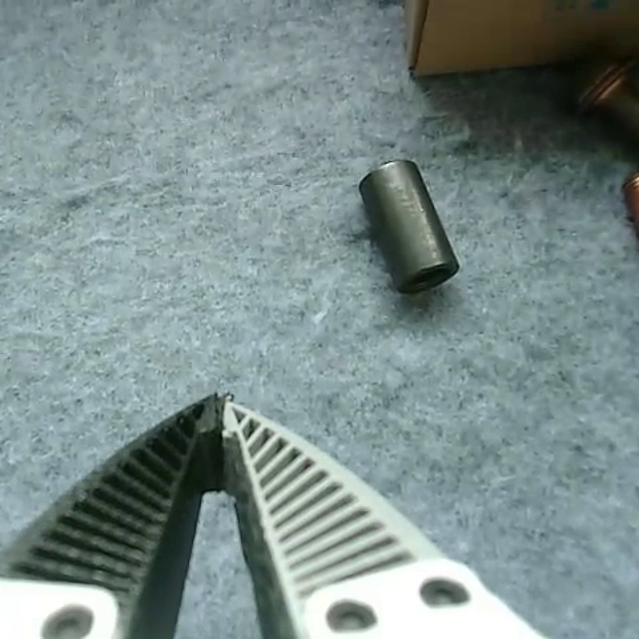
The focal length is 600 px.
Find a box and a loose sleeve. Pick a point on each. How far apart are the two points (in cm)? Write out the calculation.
Box: at (522, 35), depth: about 17.3 cm
Loose sleeve: at (409, 224), depth: about 16.3 cm
Gap across the image: about 6.6 cm
Depth gap = 17.3 - 16.3 = 1.0 cm
Total distance = sqrt(gap across the image^2 + depth gap^2) = sqrt(6.6^2 + 1.0^2) = 6.7 cm
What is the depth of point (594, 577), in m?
0.144
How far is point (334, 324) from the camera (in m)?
0.172
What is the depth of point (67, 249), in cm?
19.2
